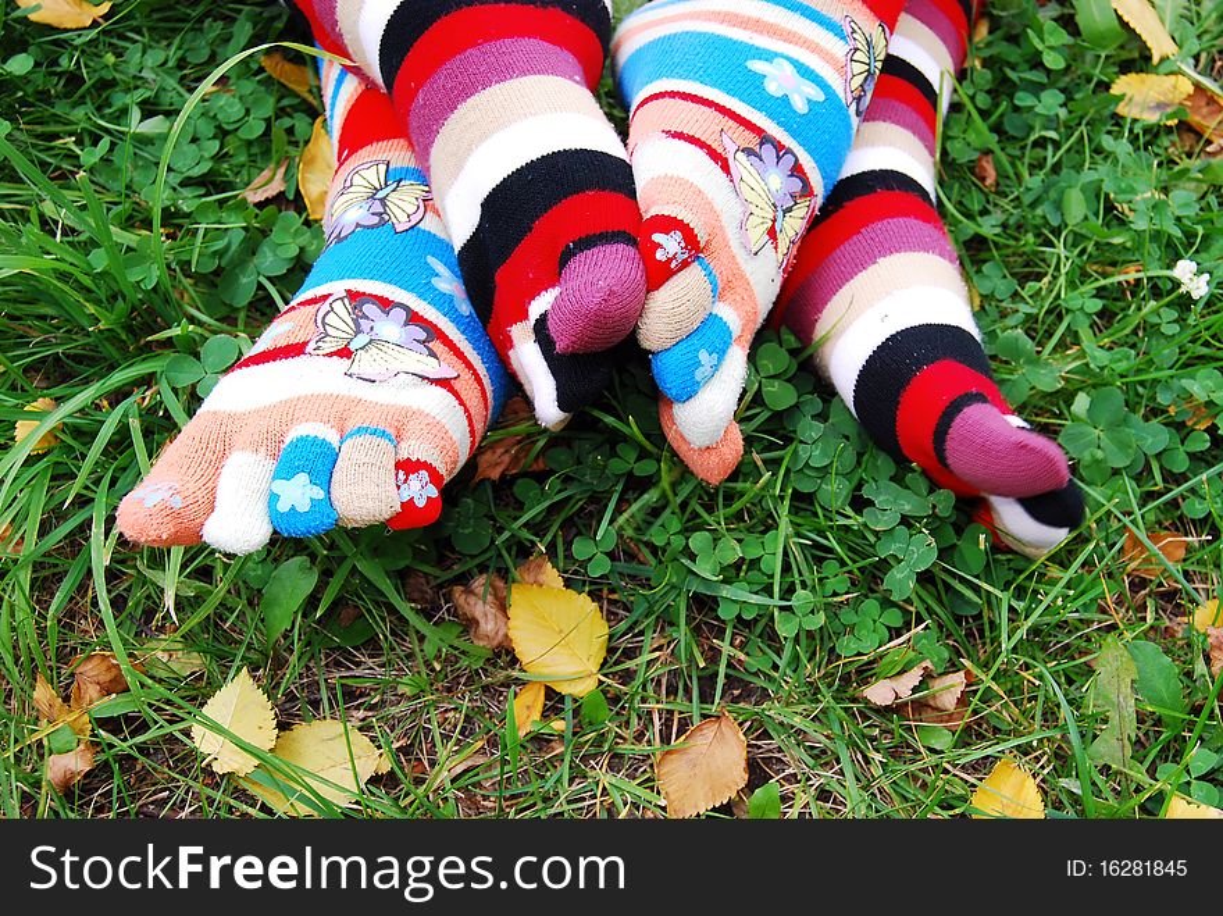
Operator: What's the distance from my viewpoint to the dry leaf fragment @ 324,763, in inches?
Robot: approximately 21.2 inches
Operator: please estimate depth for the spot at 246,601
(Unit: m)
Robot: approximately 0.558 meters
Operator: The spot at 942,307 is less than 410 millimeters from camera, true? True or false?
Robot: false
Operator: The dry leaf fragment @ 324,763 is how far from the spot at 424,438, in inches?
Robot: approximately 4.3 inches
